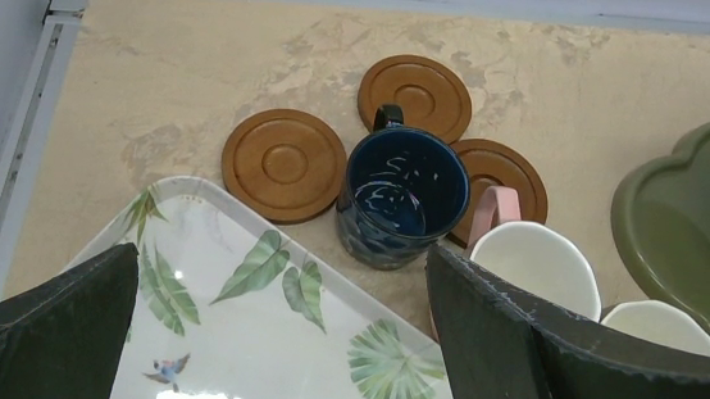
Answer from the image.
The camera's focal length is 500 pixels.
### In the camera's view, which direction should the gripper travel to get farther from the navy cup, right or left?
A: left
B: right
A

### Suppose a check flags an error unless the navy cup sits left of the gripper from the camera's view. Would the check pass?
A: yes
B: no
B

